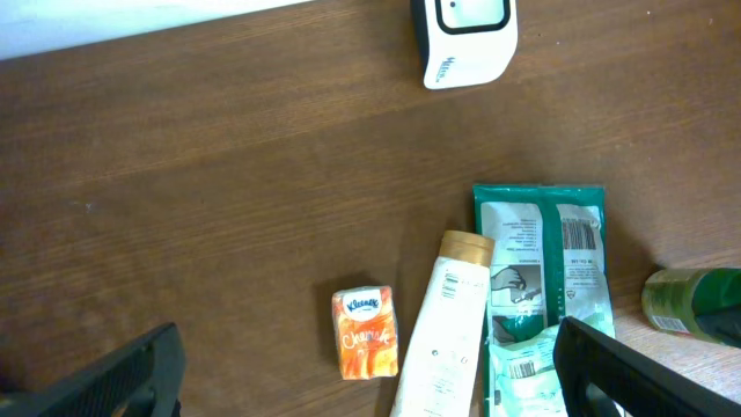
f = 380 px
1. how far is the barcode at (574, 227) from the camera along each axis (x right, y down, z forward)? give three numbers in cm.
(20.5, 1.8, 37.7)
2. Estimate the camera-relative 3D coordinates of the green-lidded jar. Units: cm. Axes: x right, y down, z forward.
(27.7, 7.6, 32.2)
